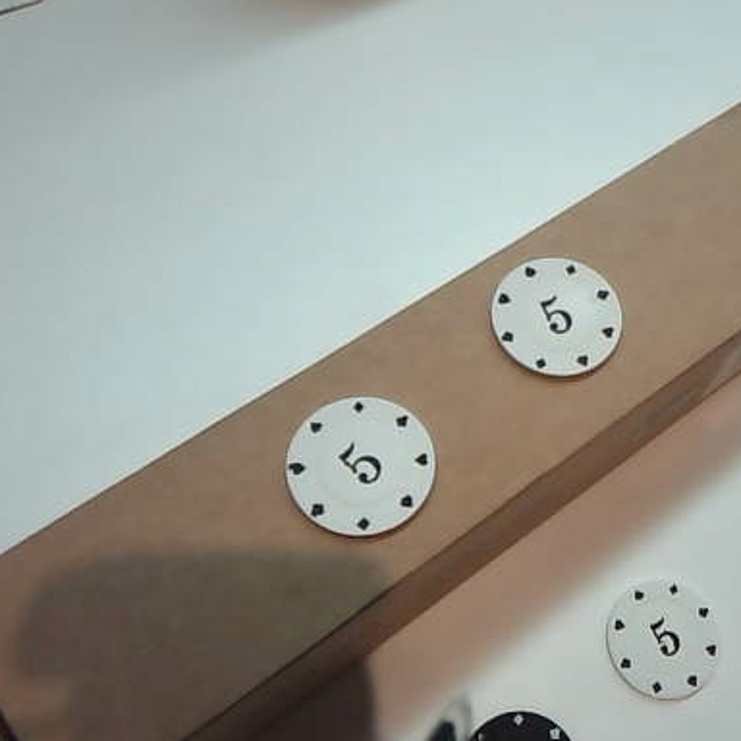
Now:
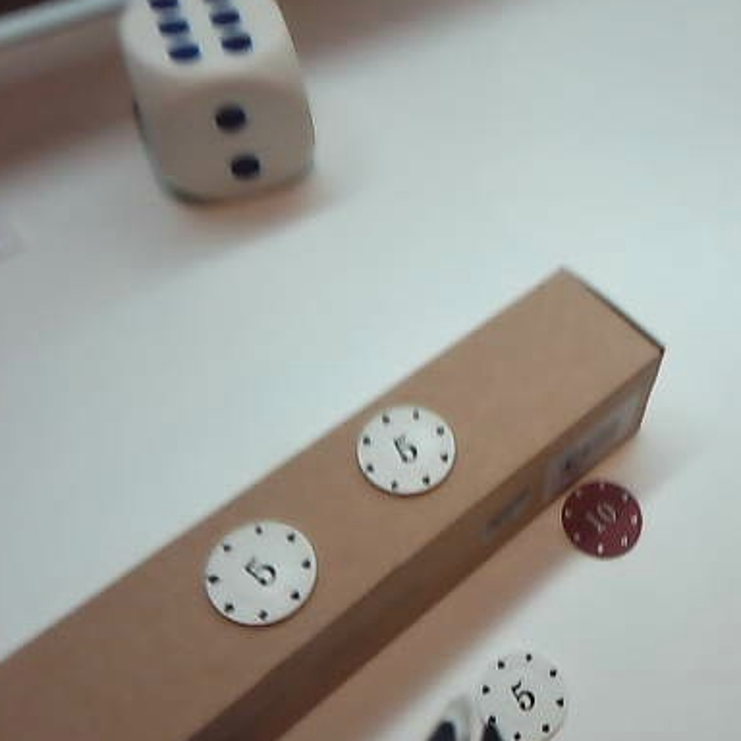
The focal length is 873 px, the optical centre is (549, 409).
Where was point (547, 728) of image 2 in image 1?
[693, 680]
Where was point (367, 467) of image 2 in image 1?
[504, 336]
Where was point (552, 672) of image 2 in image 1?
[703, 611]
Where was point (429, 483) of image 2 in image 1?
[586, 365]
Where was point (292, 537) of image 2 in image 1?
[403, 421]
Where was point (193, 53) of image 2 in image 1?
out of view
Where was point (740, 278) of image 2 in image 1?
out of view
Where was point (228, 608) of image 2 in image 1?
[316, 510]
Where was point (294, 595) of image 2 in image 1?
[405, 500]
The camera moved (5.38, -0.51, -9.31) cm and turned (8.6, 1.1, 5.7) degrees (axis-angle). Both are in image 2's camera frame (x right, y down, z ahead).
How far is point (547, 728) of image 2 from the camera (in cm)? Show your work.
In image 1: (693, 680)
Lens distortion: small
Without the rotation = (693, 680) rotated by (-8.6, -1.1, -5.7) degrees = (718, 814)
Disparity in x = 718 − 547 = 171 px
Pixels from centre = 718 − 549 = 169 px
Depth = (focal length × move right − pixels from centre × move ahead) ÷ disparity = (873 × 5.38 − 169 × (-9.31)) ÷ 171 = (4696.74 − (-1573.39)) ÷ 171 = 6270.13 ÷ 171 = 36.7 cm
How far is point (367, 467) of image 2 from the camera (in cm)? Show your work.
In image 1: (504, 336)
Lens distortion: small
Without the rotation = (504, 336) rotated by (-8.6, -1.1, -5.7) degrees = (487, 473)
Disparity in x = 487 − 367 = 120 px
Pixels from centre = 487 − 549 = -62 px
Depth = (focal length × move right − pixels from centre × move ahead) ÷ disparity = (873 × 5.38 − (-62) × (-9.31)) ÷ 120 = (4696.74 − 577.22) ÷ 120 = 4119.52 ÷ 120 = 34.3 cm
